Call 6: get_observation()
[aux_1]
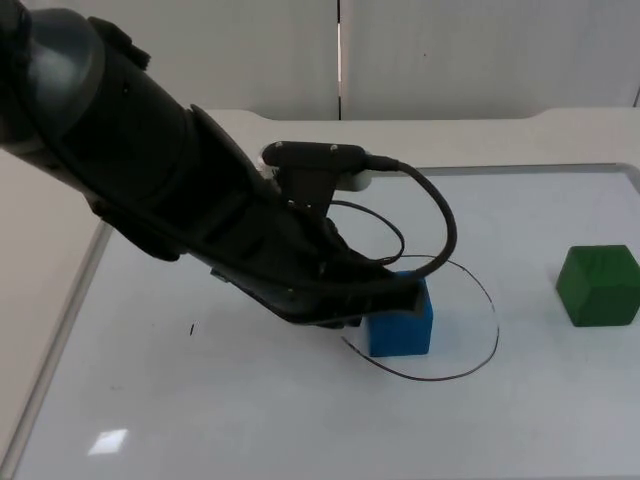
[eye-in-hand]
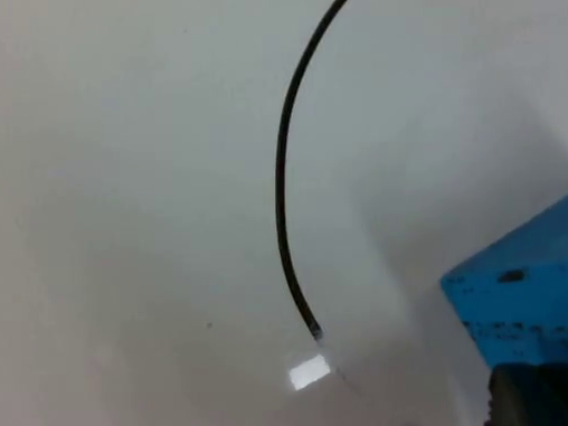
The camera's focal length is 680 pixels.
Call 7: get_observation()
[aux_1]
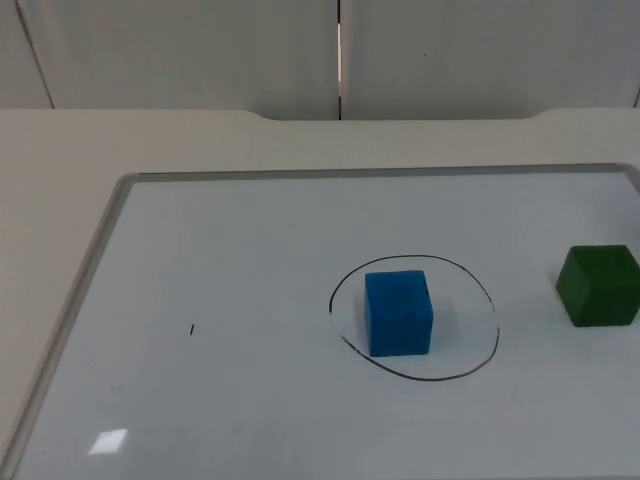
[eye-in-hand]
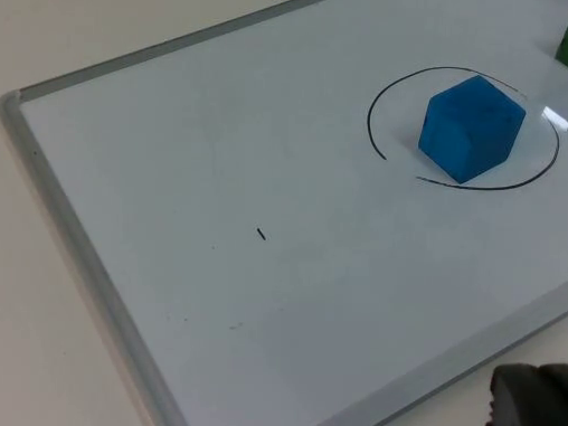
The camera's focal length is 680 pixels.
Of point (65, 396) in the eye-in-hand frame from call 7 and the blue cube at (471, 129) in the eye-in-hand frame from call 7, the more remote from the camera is the blue cube at (471, 129) in the eye-in-hand frame from call 7.
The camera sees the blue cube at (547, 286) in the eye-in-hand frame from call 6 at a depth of 114 millimeters.
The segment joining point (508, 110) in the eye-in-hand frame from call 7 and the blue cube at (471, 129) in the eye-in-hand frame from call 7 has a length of 33 millimeters.
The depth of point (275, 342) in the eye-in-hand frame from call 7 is 424 millimeters.
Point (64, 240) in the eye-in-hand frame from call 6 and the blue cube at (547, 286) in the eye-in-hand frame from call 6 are 93 millimeters apart.
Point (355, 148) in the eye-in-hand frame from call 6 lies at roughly 158 millimeters from the camera.
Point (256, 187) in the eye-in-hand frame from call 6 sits 151 millimeters from the camera.
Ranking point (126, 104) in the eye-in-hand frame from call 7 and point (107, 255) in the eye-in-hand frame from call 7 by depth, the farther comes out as point (126, 104) in the eye-in-hand frame from call 7.
